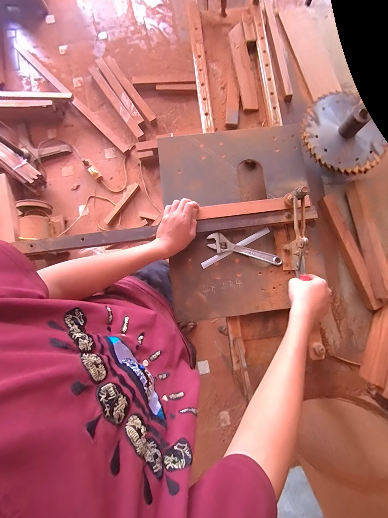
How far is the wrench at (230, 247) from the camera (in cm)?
55.3
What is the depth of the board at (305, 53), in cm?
74.4
